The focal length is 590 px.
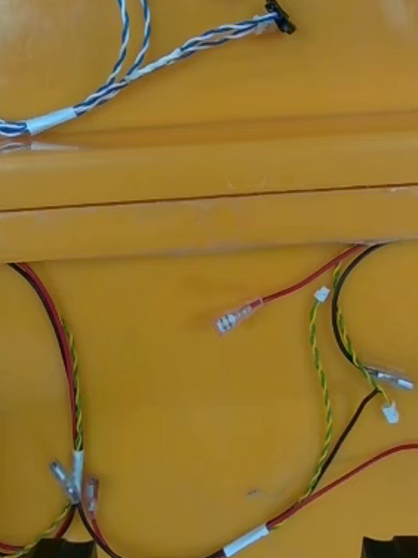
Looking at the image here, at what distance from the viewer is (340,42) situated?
0.216 metres

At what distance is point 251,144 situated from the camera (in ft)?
0.545

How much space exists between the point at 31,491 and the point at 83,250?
15.0 cm

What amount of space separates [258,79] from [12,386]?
164mm

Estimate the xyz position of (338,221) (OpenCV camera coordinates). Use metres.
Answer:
(0.038, -0.017, 0.171)

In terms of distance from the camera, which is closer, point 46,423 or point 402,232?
point 402,232

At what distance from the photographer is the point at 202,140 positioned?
0.602 feet

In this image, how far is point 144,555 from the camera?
279 mm

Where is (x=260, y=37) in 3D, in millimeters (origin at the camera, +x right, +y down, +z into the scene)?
(19, -90, 216)

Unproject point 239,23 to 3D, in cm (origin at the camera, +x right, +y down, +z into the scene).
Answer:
(1.1, -9.2, 20.9)

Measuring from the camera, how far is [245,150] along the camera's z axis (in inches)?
6.54

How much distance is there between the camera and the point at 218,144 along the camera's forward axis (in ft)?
0.548

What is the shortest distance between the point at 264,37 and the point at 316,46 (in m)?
0.020

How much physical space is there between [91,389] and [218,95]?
13.4cm

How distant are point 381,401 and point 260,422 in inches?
2.13

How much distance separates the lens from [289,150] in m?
0.166

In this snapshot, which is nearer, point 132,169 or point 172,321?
point 132,169

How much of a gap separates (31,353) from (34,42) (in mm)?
125

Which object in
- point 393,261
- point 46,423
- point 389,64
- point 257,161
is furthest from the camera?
point 46,423

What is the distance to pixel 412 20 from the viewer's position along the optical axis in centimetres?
21.3

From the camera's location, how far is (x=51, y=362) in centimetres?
25.3

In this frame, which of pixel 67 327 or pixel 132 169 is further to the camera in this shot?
pixel 67 327

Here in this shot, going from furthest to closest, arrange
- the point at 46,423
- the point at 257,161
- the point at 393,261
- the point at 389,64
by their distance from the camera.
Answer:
the point at 46,423 → the point at 393,261 → the point at 389,64 → the point at 257,161
